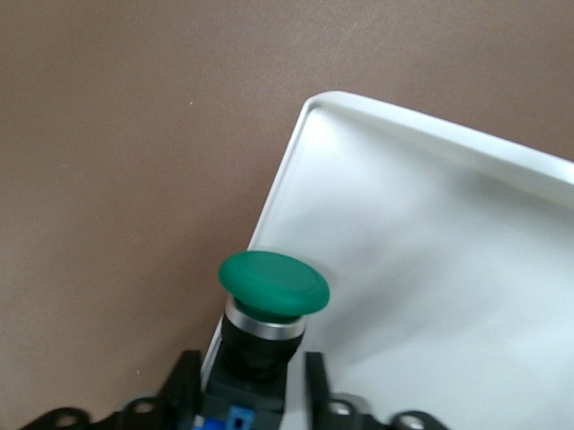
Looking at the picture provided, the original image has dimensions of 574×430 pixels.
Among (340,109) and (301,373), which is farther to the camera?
(301,373)

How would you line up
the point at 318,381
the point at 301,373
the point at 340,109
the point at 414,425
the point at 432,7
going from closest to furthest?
the point at 414,425 < the point at 318,381 < the point at 340,109 < the point at 301,373 < the point at 432,7

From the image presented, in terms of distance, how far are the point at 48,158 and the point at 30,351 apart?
0.441 feet

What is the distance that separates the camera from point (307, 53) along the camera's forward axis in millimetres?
223

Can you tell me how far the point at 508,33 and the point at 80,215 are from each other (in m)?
0.262

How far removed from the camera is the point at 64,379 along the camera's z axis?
0.276m

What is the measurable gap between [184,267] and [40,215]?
0.315ft

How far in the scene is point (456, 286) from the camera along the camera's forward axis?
0.175 metres

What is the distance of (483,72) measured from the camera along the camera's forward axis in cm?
21.8

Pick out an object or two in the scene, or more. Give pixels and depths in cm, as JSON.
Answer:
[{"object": "button", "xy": [271, 290], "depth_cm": 13.7}, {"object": "drawer", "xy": [449, 290], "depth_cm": 17.6}]

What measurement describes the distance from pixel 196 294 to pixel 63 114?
0.438 feet

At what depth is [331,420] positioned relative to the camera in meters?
0.109

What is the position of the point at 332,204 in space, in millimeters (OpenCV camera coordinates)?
(19, -4, 177)

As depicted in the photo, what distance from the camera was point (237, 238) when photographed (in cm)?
24.6

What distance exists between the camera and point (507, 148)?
137mm

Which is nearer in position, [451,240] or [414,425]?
[414,425]

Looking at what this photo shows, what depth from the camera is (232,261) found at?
0.482ft

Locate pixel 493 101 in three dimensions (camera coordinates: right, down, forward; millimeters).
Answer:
(110, -60, 220)
